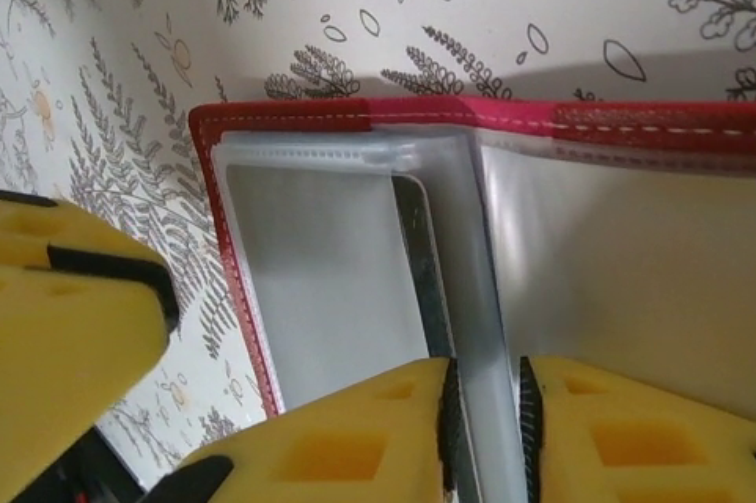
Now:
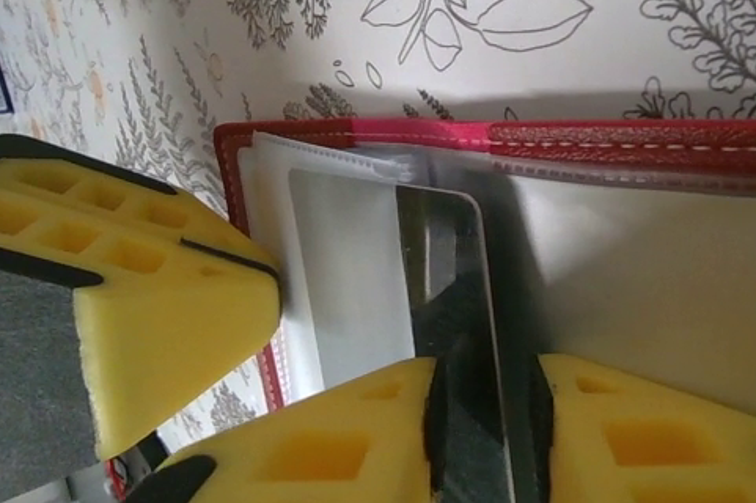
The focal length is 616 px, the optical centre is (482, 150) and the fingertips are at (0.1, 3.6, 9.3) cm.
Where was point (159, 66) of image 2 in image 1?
[115, 68]
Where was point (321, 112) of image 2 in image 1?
[309, 77]
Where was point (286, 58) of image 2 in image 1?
[265, 26]
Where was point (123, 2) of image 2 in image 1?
[68, 5]
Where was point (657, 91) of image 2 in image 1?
out of view
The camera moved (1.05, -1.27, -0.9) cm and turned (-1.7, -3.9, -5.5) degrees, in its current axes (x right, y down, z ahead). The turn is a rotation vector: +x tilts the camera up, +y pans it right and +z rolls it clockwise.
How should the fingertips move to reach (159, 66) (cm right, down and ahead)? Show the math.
Same point in image 1: (115, 68)
Lens distortion: small
Corrected for the turn = (115, 68) rotated by (1.7, 3.9, 5.5) degrees = (178, 21)
Shift in y = 21 − 66 = -45 px
Pixels from centre = 21 − 150 = -129 px
Depth = (focal length × move down − pixels from centre × move ahead) / shift = (616 × (-1.27) − (-129) × (-0.9)) / (-45) = (-782.32 − 116.1) / (-45) = -898.42 / (-45) = 20.0 cm
Right of the camera = (x − centre x) × depth / focal length = (159 − 482) × 20.0 / 616 = -10.5 cm
Down from the camera = (y − centre y) × depth / focal length = (66 − 150) × 20.0 / 616 = -2.7 cm
From the fingertips = (right, down, depth) − fingertips = (-10.5, -2.7, 20.0) − (0.1, 3.6, 9.3) = (-10.6, -6.3, 10.7) cm
Would closing now pinch that exact spot? no
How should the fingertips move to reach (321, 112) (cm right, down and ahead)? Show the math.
Same point in image 1: (309, 77)
Lens distortion: small
Corrected for the turn = (309, 77) rotated by (1.7, 3.9, 5.5) degrees = (361, 46)
Shift in y = 46 − 112 = -66 px
Pixels from centre = 46 − 150 = -104 px
Depth = (focal length × move down − pixels from centre × move ahead) / shift = (616 × (-1.27) − (-104) × (-0.9)) / (-66) = (-782.32 − 93.6) / (-66) = -875.92 / (-66) = 13.3 cm
Right of the camera = (x − centre x) × depth / focal length = (321 − 482) × 13.3 / 616 = -3.5 cm
Down from the camera = (y − centre y) × depth / focal length = (112 − 150) × 13.3 / 616 = -0.8 cm
From the fingertips = (right, down, depth) − fingertips = (-3.5, -0.8, 13.3) − (0.1, 3.6, 9.3) = (-3.6, -4.4, 4.0) cm
Would closing now pinch that exact spot? no
